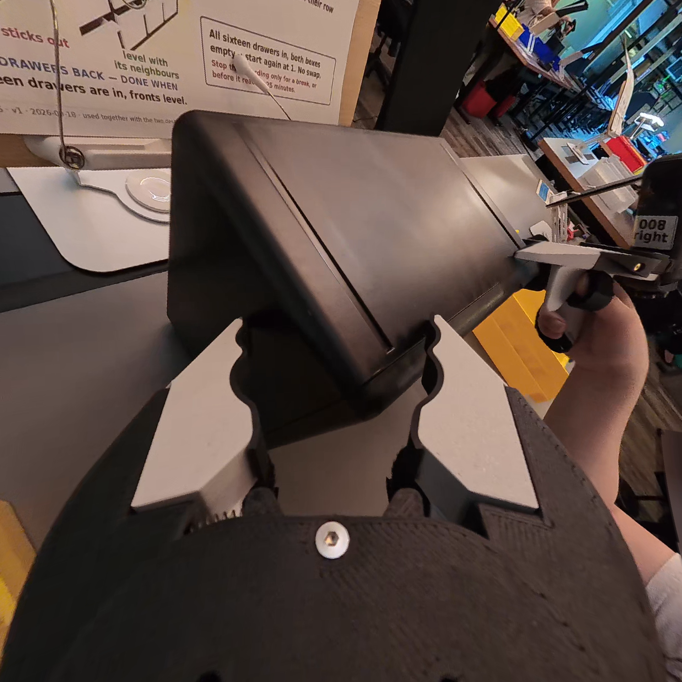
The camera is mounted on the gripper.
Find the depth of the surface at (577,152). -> 177.1 cm
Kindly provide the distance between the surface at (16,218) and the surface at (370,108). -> 291.1 cm
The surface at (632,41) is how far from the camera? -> 430.5 cm
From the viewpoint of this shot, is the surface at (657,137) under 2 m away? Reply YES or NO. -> NO
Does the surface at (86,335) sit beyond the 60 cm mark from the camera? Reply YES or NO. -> NO
